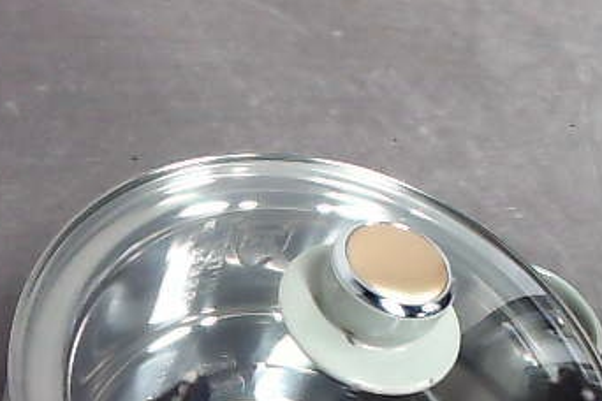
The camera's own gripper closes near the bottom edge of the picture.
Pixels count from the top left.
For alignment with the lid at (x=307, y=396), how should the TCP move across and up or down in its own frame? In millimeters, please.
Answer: left: 38 mm and down: 151 mm
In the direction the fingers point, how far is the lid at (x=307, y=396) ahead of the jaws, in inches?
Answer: about 9.6 in
